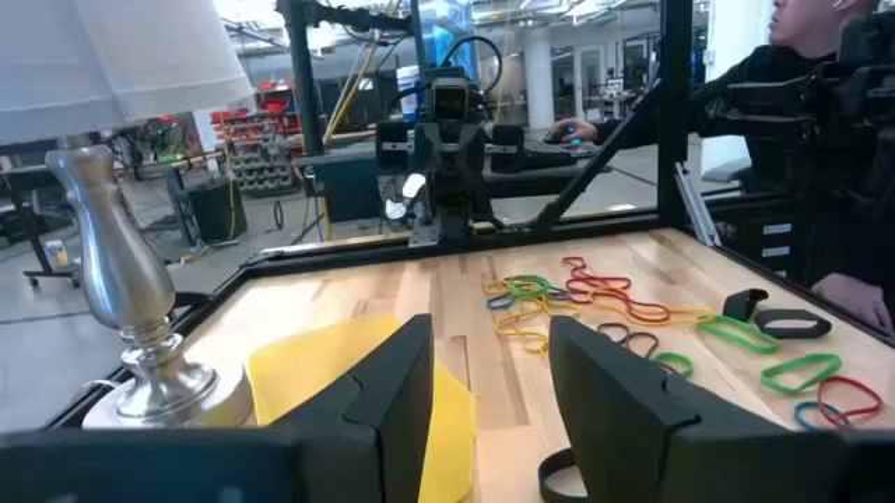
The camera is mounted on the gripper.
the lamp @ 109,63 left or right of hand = Left.
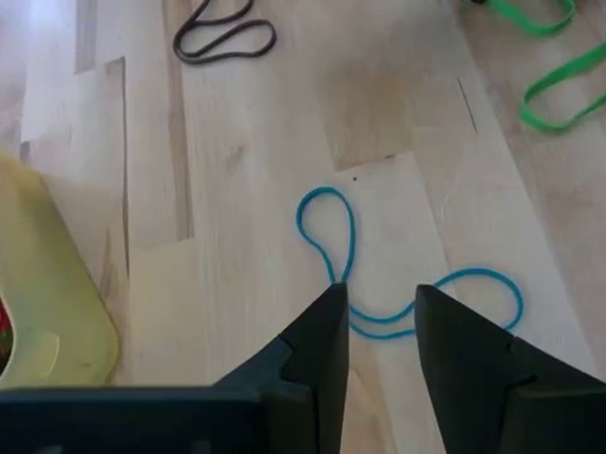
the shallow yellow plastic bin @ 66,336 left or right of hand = Left.
